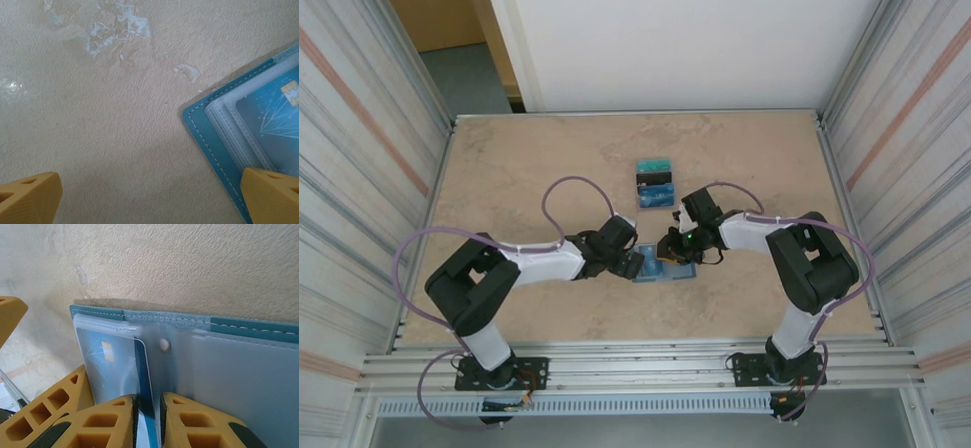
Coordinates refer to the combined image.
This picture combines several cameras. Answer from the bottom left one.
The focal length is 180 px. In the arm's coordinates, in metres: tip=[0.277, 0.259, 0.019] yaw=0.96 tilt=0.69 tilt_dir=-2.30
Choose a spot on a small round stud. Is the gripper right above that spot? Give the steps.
Small round stud: at (163, 345)
Where the gripper would land: (152, 399)
Error right in the image ≈ 0.004 m
Error up in the image ≈ 0.031 m
Image right, in the arm's axes = (cos(yaw), sin(yaw)) = (cos(0.96), sin(0.96)) = (0.574, 0.819)
Image up, in the arm's axes = (-sin(yaw), cos(yaw)) = (-0.819, 0.574)
Move = error right × image right + error up × image up = 0.004 × (0.574, 0.819) + 0.031 × (-0.819, 0.574) = (-0.023, 0.021) m
Goal = tip + move = (0.277, 0.259) + (-0.023, 0.021) = (0.254, 0.280) m
Distance to move = √((-0.023)² + 0.021²) = 0.031 m
Lined up (within 0.02 m)? 0.031 ≥ 0.02, so no
